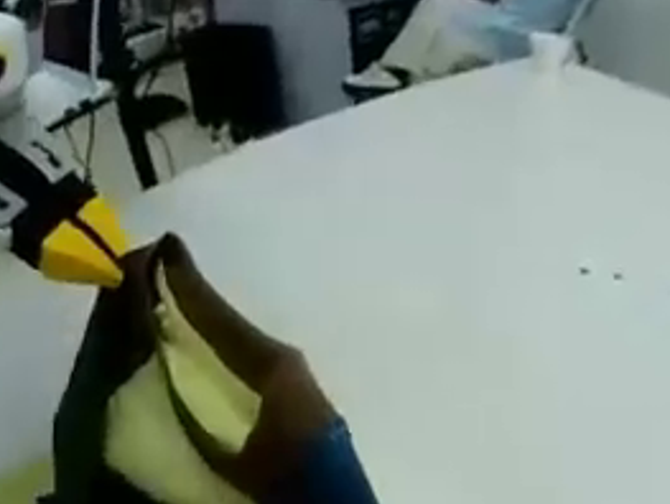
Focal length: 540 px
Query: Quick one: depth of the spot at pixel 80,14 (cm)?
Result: ~64.2 cm
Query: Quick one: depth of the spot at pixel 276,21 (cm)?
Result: ~240.1 cm
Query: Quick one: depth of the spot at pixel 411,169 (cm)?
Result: ~64.0 cm
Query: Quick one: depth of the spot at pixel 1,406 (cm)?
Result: ~40.2 cm
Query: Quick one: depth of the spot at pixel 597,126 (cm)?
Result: ~72.1 cm
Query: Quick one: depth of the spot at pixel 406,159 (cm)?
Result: ~66.0 cm
